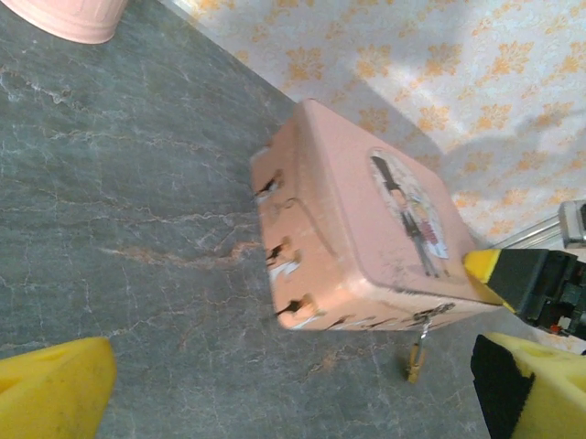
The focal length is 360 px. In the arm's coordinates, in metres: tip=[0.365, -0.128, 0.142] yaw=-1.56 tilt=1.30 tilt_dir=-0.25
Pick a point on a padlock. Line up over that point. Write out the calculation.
Padlock: at (417, 353)
Where the gripper would land: (106, 435)
Error right in the picture ≈ 0.269 m
Error up in the picture ≈ 0.107 m
Picture right, in the arm's axes = (cos(yaw), sin(yaw)) = (cos(-1.56), sin(-1.56)) = (0.011, -1.000)
Picture up, in the arm's axes = (-sin(yaw), cos(yaw)) = (1.000, 0.011)
Move = error right · picture right + error up · picture up = 0.269 · (0.011, -1.000) + 0.107 · (1.000, 0.011) = (0.110, -0.268) m
New position = tip + move = (0.365, -0.128) + (0.110, -0.268) = (0.475, -0.396) m
Length of the move = √(0.110² + (-0.268)²) = 0.290 m
Lined up before the move (within 0.02 m)? 0.290 ≥ 0.02, so no
